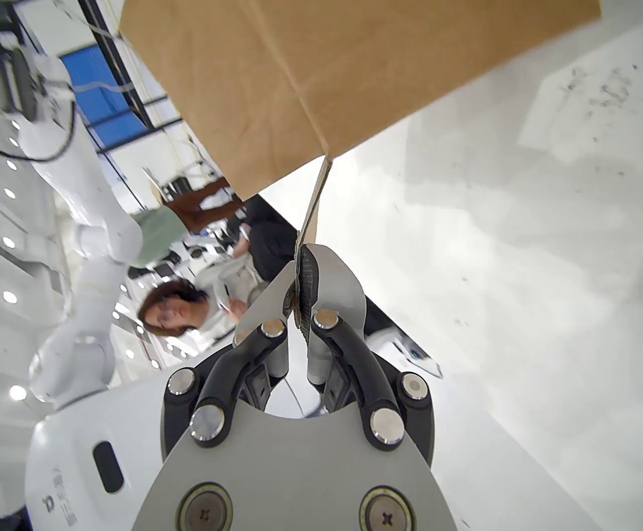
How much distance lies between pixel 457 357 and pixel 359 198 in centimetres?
20.5

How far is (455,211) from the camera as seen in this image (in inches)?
6.63

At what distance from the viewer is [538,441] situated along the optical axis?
0.703 ft

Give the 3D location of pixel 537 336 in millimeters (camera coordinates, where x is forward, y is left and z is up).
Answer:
(164, -167, -58)

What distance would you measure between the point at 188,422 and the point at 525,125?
18.5 centimetres

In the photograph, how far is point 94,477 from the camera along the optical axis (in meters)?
0.275

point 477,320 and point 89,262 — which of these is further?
point 89,262

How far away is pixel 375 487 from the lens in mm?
47

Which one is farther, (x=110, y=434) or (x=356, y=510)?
(x=110, y=434)

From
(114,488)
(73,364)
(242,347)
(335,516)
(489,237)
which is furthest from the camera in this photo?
(73,364)

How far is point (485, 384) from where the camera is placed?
0.242m

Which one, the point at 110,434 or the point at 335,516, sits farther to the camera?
the point at 110,434

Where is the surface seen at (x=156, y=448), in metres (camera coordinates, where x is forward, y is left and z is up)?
(0.318, 0.211, -0.264)

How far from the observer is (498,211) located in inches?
5.68

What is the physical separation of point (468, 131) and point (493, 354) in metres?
0.195

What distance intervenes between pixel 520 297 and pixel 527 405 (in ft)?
0.429

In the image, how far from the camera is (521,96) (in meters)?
0.105

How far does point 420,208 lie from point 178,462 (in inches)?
8.00

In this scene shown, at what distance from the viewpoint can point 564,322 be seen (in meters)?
0.143

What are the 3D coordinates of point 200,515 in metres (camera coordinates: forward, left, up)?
(0.044, 0.022, -0.051)

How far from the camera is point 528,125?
109 mm

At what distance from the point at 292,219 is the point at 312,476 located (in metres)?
0.384

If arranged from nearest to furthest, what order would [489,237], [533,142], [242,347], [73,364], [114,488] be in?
[242,347]
[533,142]
[489,237]
[114,488]
[73,364]
